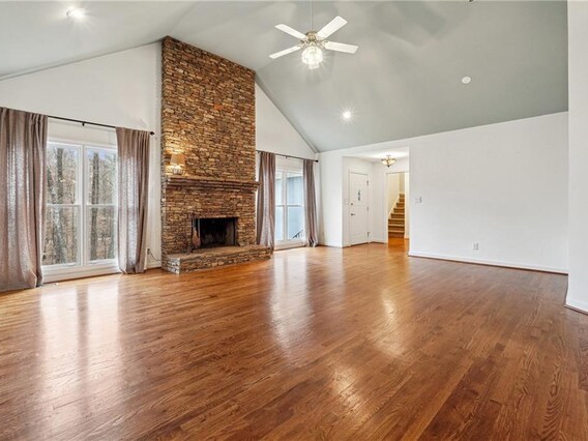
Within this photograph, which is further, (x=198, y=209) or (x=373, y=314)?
(x=198, y=209)

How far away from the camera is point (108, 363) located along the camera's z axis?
7.36 ft

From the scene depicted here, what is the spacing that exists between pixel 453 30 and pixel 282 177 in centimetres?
473

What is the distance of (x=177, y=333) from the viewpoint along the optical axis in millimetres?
2785

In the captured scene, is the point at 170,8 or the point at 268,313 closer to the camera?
the point at 268,313

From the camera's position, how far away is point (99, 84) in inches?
197

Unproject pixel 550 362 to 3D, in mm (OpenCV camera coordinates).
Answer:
(1851, 1029, 2289)

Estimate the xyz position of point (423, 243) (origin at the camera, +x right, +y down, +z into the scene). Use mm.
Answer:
(2879, 517, 6989)

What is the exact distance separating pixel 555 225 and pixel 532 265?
0.78 meters

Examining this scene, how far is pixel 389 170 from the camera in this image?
944 cm

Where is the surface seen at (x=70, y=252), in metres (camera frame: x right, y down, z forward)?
(-3.51, 0.50, 4.87)

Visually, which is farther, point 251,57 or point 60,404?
point 251,57

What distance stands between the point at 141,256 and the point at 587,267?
6.07 metres

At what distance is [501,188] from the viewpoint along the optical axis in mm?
5905

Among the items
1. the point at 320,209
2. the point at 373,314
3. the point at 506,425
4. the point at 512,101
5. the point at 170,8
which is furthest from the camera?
the point at 320,209

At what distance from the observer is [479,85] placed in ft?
17.7

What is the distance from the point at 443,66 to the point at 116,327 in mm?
6029

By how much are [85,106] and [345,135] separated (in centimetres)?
547

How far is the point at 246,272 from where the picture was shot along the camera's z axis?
17.6 feet

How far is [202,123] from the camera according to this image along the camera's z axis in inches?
240

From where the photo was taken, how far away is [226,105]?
6481 mm

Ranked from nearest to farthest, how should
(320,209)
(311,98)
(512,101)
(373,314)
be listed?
(373,314) < (512,101) < (311,98) < (320,209)

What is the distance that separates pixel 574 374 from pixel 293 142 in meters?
7.20
